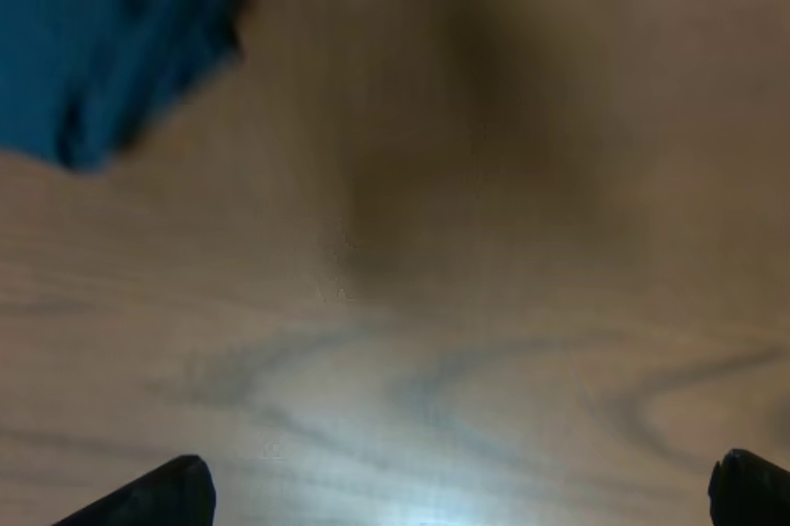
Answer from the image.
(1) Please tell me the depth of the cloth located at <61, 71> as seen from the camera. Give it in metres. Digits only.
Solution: 0.219
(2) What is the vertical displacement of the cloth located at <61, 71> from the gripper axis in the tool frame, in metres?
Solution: 0.060 up
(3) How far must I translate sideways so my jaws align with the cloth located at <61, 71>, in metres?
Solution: 0.167 left
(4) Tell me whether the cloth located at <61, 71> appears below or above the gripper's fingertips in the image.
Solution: above
